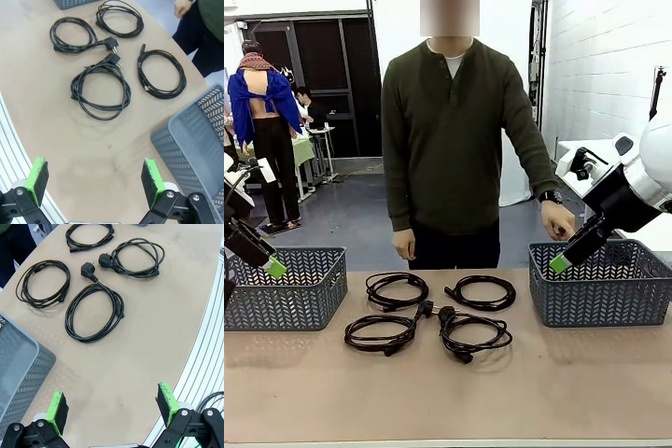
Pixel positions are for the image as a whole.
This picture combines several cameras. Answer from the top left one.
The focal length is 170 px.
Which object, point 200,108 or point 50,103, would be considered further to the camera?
point 200,108

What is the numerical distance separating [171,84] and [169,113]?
95 mm

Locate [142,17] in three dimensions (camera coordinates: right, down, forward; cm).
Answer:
(11.6, -36.4, 57.4)

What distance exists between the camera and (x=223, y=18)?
0.512 m

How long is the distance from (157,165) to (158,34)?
0.446 m

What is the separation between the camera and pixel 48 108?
420mm

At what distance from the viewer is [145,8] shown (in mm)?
1789

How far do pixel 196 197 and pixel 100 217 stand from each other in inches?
14.06

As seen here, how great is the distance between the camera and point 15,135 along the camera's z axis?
51.7 centimetres

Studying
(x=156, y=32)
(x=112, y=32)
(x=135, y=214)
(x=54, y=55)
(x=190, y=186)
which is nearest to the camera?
(x=190, y=186)

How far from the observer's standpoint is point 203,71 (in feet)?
2.885

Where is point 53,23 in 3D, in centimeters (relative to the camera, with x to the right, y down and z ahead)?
(-20.0, -30.6, 50.6)

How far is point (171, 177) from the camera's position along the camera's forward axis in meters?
0.411

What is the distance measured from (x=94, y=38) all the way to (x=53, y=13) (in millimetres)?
202

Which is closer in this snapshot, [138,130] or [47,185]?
[47,185]

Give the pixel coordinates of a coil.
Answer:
(100, 91)

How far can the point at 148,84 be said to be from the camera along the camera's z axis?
0.464 m

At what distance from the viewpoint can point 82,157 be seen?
1.300 feet
